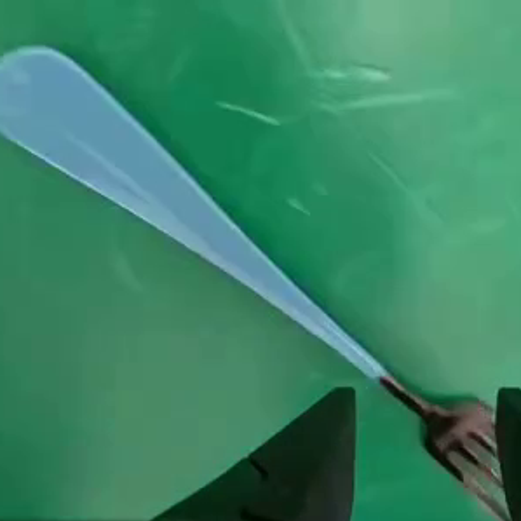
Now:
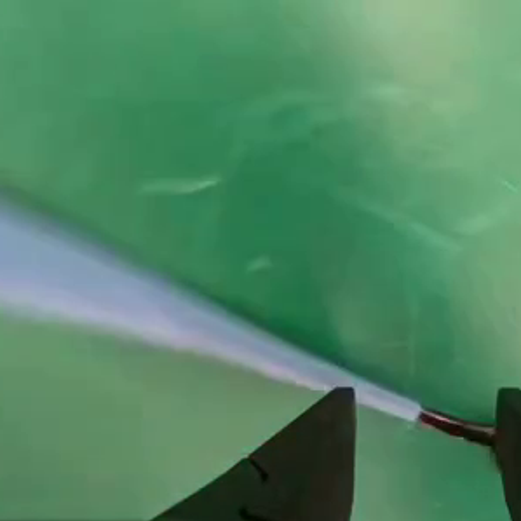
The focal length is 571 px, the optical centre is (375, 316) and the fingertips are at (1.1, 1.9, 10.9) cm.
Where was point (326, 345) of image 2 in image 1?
[318, 288]
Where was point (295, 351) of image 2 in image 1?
[295, 288]
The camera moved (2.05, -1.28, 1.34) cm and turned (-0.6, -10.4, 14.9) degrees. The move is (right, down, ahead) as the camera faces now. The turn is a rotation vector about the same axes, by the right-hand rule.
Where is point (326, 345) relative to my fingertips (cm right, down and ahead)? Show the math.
In image 1: (318, 288)
Lens distortion: small
Corrected for the turn = (318, 288) rotated by (0.6, 10.4, -14.9) degrees = (415, 284)
Shift in x = 415 − 326 = 89 px
Pixels from centre = 415 − 375 = 40 px
Depth = (focal length × move right − pixels from centre × move ahead) ÷ shift = (571 × 2.05 − 40 × 1.34) ÷ 89 = (1170.55 − 53.6) ÷ 89 = 1116.95 ÷ 89 = 12.6 cm
Right of the camera = (x − centre x) × depth ÷ focal length = (326 − 375) × 12.6 ÷ 571 = -1.1 cm
Down from the camera = (y − centre y) × depth ÷ focal length = (345 − 316) × 12.6 ÷ 571 = 0.6 cm
From the fingertips = (right, down, depth) − fingertips = (-1.1, 0.6, 12.6) − (1.1, 1.9, 10.9) = (-2.2, -1.3, 1.7) cm
Between the fingers? no
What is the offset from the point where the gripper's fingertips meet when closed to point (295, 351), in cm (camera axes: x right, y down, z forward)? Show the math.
In image 1: (295, 288)
Lens distortion: small
Corrected for the turn = (295, 288) rotated by (0.6, 10.4, -14.9) degrees = (393, 290)
Shift in x = 393 − 295 = 98 px
Pixels from centre = 393 − 375 = 18 px
Depth = (focal length × move right − pixels from centre × move ahead) ÷ shift = (571 × 2.05 − 18 × 1.34) ÷ 98 = (1170.55 − 24.12) ÷ 98 = 1146.43 ÷ 98 = 11.7 cm
Right of the camera = (x − centre x) × depth ÷ focal length = (295 − 375) × 11.7 ÷ 571 = -1.6 cm
Down from the camera = (y − centre y) × depth ÷ focal length = (351 − 316) × 11.7 ÷ 571 = 0.7 cm
From the fingertips = (right, down, depth) − fingertips = (-1.6, 0.7, 11.7) − (1.1, 1.9, 10.9) = (-2.7, -1.2, 0.8) cm
Between the fingers? maybe
